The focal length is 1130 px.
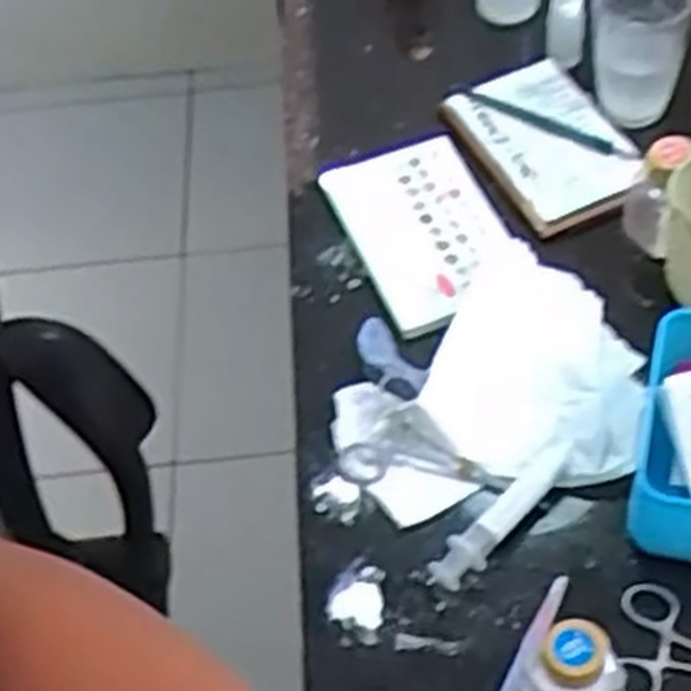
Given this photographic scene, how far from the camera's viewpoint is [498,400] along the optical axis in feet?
2.265

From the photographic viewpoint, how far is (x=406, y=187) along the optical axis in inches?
32.00

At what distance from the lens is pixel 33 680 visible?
33.6cm

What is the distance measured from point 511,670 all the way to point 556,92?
446mm

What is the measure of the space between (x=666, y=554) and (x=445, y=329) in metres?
0.210

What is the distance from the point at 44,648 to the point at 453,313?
43.8 cm

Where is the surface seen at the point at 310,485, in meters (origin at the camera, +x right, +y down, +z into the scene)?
(-0.021, 0.084, 0.673)

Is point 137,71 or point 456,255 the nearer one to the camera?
point 456,255

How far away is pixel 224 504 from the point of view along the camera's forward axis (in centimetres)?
161.0

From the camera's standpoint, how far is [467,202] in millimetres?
786

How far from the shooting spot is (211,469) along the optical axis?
160.7 cm

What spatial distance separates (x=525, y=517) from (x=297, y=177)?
1.104ft

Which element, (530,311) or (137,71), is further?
(137,71)

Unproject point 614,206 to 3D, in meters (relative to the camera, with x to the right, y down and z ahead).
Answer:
(0.181, -0.092, 0.762)

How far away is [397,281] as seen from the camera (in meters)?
0.762

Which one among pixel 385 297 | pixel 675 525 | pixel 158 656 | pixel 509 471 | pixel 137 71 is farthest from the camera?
pixel 137 71

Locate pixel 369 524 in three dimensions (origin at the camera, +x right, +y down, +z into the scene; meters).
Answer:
(0.014, 0.104, 0.653)

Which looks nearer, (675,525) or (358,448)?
(675,525)

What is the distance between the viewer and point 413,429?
67.8 centimetres

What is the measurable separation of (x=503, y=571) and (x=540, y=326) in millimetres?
170

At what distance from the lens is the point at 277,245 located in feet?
6.122

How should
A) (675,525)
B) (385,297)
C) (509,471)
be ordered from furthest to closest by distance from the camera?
(385,297) → (509,471) → (675,525)

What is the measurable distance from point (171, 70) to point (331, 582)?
166.0 cm
